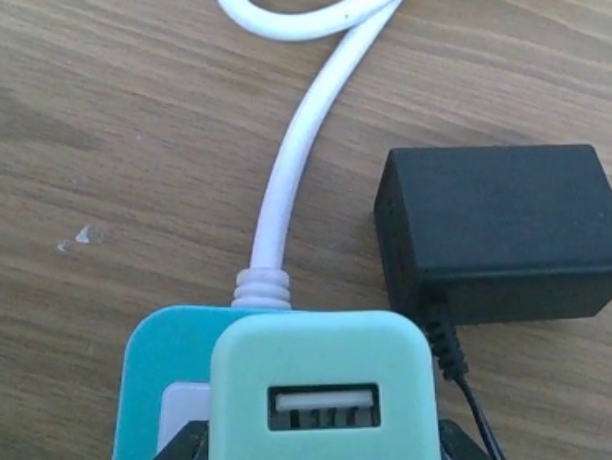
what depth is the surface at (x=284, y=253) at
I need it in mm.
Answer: That's 156 millimetres.
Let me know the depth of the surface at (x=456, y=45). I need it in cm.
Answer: Somewhere near 18.3 centimetres.
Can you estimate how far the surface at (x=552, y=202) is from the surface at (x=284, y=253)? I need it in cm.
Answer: It comes to 6.2 centimetres.
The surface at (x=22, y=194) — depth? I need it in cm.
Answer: Roughly 15.5 centimetres from the viewpoint.
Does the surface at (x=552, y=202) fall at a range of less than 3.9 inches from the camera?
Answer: no
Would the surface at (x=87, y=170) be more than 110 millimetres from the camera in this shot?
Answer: yes
